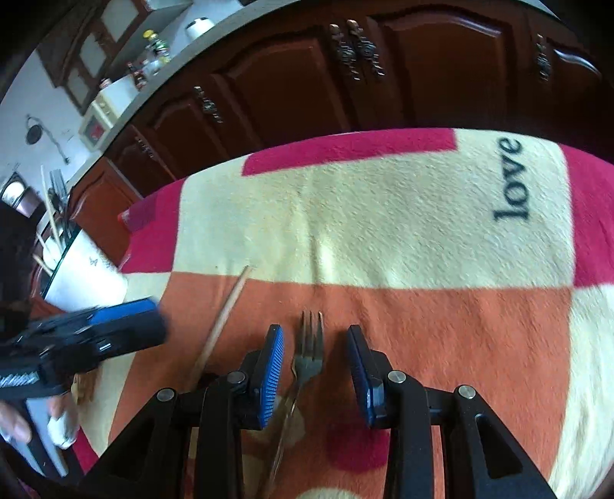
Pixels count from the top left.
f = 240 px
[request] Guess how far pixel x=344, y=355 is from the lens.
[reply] I'd say 12.2 centimeters.
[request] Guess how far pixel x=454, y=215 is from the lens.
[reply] I'd say 11.4 centimeters.
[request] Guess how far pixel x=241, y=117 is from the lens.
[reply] I'd say 52.9 centimeters.
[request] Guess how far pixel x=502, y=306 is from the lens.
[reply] I'd say 9.6 centimeters.
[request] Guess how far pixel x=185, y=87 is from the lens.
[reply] I'd say 44.5 centimeters.
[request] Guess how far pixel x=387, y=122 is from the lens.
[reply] I'd say 44.6 centimeters.
